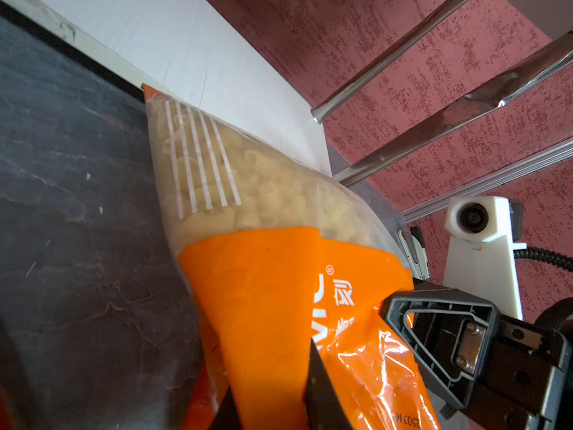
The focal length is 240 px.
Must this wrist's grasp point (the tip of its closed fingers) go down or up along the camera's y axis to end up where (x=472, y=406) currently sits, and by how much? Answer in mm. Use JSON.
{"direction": "down", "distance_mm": 62}

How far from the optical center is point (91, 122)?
213 millimetres

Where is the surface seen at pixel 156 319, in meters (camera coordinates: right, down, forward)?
(-0.106, 0.079, 0.194)

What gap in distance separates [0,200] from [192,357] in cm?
17.1

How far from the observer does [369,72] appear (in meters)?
0.384

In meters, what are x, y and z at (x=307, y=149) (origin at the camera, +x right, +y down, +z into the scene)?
(0.032, -0.095, 0.373)

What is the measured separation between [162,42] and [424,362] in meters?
0.323

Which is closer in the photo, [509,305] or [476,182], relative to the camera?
[509,305]

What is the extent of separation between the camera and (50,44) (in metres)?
0.212

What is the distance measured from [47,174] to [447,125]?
1.248 ft

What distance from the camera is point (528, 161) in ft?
2.429

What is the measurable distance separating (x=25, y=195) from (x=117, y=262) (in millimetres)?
72

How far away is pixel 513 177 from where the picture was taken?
2.522 feet

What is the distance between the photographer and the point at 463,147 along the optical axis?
703 mm

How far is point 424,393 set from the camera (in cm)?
7.1

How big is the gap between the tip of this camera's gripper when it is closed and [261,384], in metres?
0.030

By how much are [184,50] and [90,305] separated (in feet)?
0.769

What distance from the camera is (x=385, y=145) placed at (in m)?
0.323

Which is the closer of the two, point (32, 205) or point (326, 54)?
point (32, 205)

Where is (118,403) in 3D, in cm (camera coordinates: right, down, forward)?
(-4.5, 4.7, 6.4)

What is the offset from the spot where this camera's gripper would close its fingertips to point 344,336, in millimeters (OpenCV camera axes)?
(31, 3, 20)

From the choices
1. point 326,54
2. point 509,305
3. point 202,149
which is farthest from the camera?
point 326,54

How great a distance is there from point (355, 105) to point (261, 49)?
248 mm

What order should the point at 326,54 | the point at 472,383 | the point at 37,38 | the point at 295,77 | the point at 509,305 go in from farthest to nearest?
1. the point at 295,77
2. the point at 326,54
3. the point at 37,38
4. the point at 509,305
5. the point at 472,383

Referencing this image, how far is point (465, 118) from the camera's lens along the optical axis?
0.876ft

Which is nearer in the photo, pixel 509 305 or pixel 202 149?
pixel 202 149

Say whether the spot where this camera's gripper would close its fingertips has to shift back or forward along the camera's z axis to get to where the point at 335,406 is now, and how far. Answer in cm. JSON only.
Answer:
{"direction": "back", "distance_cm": 3.4}
